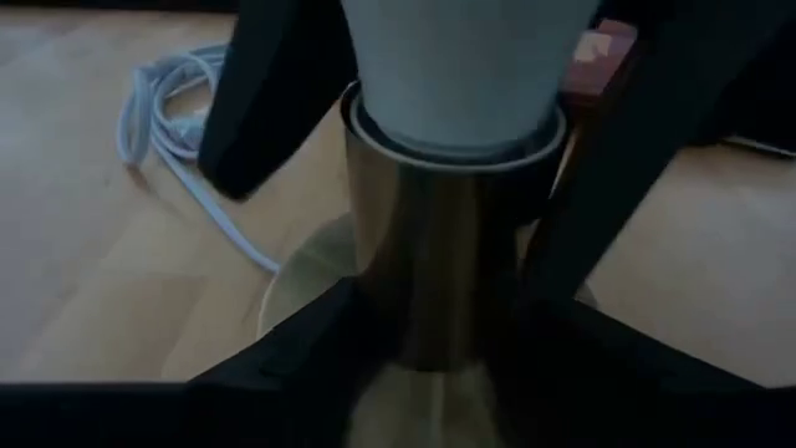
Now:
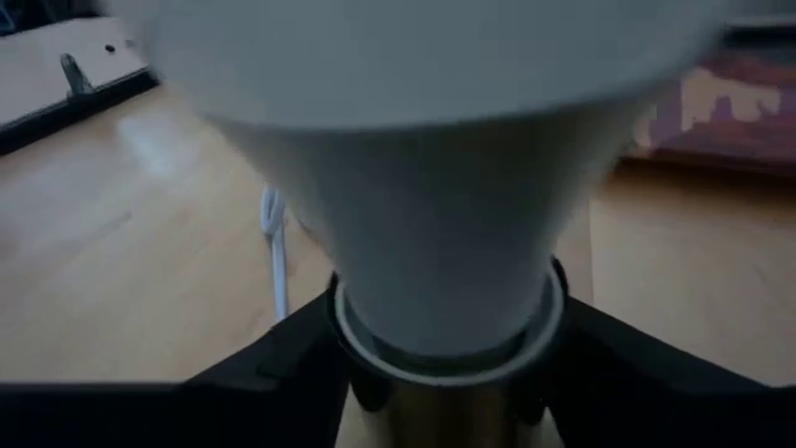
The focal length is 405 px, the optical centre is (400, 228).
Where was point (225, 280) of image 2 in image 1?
[18, 253]
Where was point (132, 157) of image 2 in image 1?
out of view
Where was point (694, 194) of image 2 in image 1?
hidden
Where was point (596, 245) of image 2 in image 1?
hidden
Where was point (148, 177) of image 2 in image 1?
out of view
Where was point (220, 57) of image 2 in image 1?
out of view
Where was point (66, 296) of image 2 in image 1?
out of view
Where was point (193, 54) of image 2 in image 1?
out of view
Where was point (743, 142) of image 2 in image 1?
[572, 78]
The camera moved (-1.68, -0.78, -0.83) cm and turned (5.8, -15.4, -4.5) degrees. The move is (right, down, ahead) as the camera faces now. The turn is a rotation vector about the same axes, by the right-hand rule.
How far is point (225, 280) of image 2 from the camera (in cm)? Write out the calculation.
Match in image 1: (18, 253)
Lens distortion: small
With the camera's turn undone = (18, 253) rotated by (-5.8, 15.4, 4.5) degrees = (181, 265)
Shift in x = 181 - 225 = -44 px
Pixels from centre = 181 - 400 = -219 px
Depth = (focal length × move right - pixels from centre × move ahead) / shift = (405 × (-1.68) - (-219) × (-0.83)) / (-44) = (-680.4 - 181.77) / (-44) = -862.17 / (-44) = 19.6 cm
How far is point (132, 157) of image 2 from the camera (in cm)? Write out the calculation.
Match in image 1: out of view, so can't triangulate
Depth ≈ 31.7 cm
